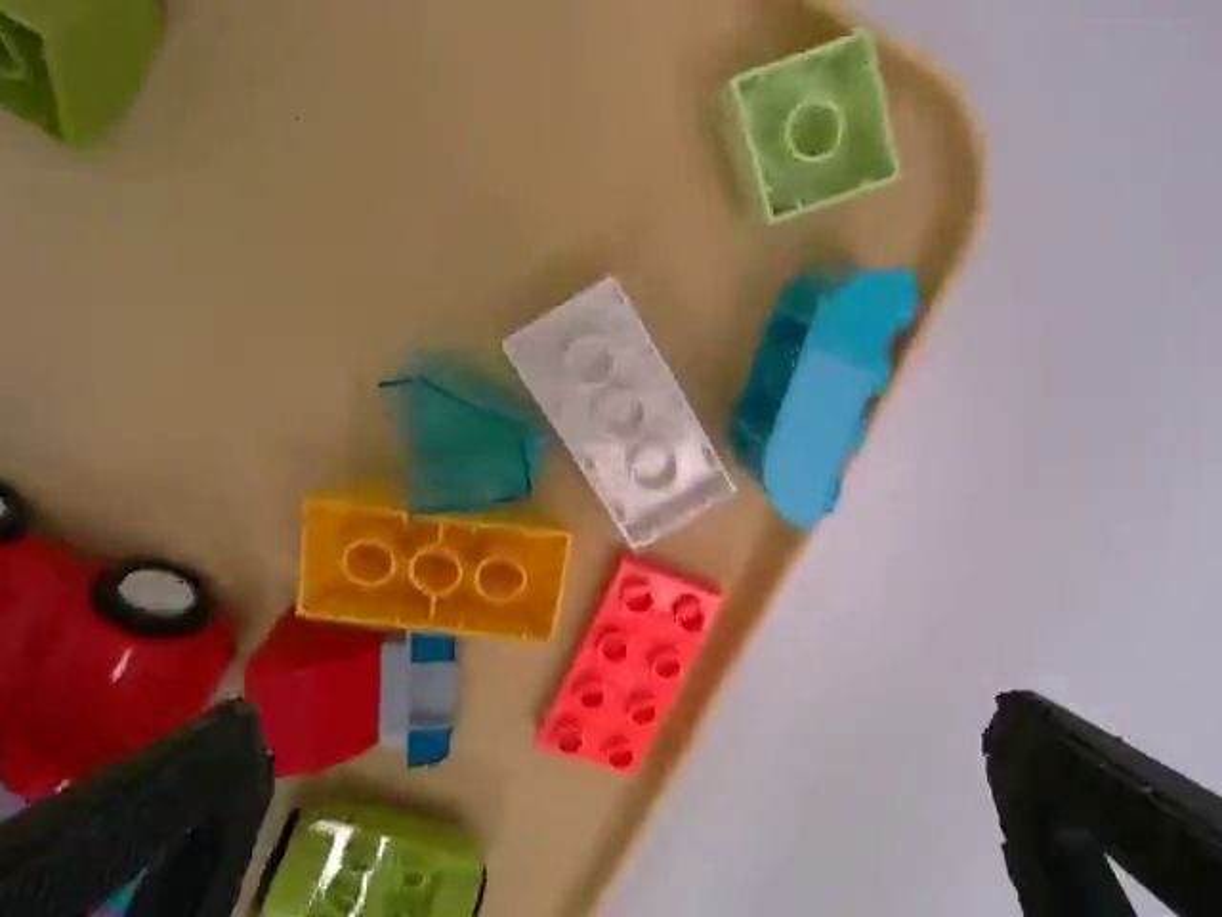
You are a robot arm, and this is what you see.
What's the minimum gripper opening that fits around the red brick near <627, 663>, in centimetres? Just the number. 3
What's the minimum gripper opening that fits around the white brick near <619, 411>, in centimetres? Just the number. 3
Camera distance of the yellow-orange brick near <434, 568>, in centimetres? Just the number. 18
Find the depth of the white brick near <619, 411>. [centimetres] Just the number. 18
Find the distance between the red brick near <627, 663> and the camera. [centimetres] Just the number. 21
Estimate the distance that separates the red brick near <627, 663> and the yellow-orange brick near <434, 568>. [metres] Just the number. 0.06
